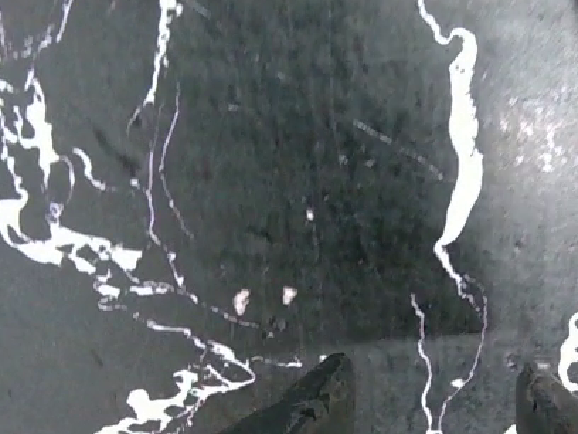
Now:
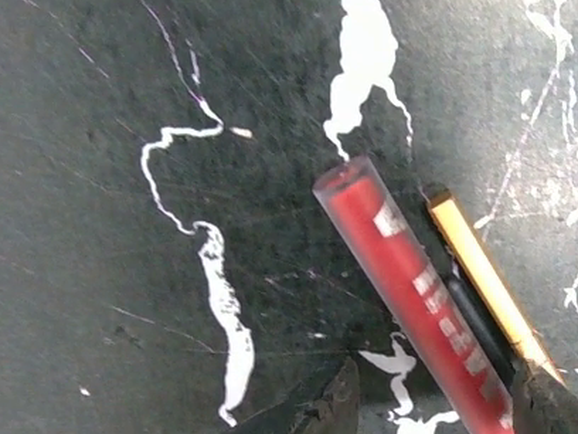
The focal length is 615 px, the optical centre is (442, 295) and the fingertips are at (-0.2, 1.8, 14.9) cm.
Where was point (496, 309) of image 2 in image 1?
out of view
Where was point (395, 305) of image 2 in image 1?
out of view
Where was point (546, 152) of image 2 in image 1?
out of view
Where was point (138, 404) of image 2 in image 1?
[358, 233]
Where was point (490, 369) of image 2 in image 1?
out of view
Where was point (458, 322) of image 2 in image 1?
out of view
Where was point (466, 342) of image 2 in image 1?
out of view
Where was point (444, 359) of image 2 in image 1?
out of view
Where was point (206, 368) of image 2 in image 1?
[431, 197]
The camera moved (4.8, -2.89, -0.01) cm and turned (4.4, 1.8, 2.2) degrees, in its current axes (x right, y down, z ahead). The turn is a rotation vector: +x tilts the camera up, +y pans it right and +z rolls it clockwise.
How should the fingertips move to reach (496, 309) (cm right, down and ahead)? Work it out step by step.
Match in image 1: out of view, so can't triangulate
Depth by eye: about 14.2 cm
Right of the camera = (x - centre x) * depth / focal length = (496 - 442) * 14.2 / 615 = 1.2 cm
Down from the camera = (y - centre y) * depth / focal length = (309 - 295) * 14.2 / 615 = 0.3 cm
Offset = (right, down, depth) - fingertips = (1.2, 0.3, 14.2) - (-0.2, 1.8, 14.9) = (1.4, -1.5, -0.7) cm
Would the fingertips close on that exact spot? maybe
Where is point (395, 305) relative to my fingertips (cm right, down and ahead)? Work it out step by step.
Match in image 1: out of view, so can't triangulate
Depth by eye: about 13.2 cm
Right of the camera = (x - centre x) * depth / focal length = (395 - 442) * 13.2 / 615 = -1.0 cm
Down from the camera = (y - centre y) * depth / focal length = (305 - 295) * 13.2 / 615 = 0.2 cm
Offset = (right, down, depth) - fingertips = (-1.0, 0.2, 13.2) - (-0.2, 1.8, 14.9) = (-0.8, -1.6, -1.7) cm
Would the fingertips close on that exact spot? no
